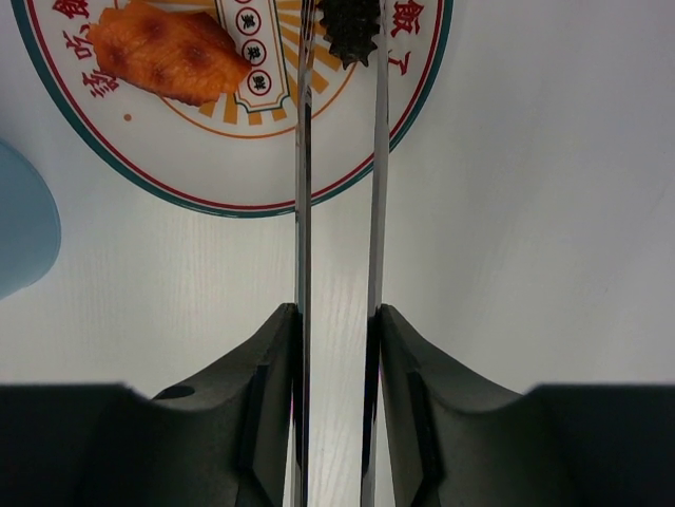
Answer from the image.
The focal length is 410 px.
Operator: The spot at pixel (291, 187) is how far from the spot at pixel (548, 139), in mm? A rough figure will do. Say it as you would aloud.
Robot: One hundred thirty-nine millimetres.
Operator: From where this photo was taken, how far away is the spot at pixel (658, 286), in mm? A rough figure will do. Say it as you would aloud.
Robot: Two hundred forty-five millimetres.
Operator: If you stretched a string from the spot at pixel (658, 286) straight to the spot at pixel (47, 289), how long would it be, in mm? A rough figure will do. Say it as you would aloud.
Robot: Three hundred eighty-one millimetres.
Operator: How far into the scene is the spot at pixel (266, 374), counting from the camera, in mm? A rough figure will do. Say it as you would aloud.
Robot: Eighty-four millimetres.
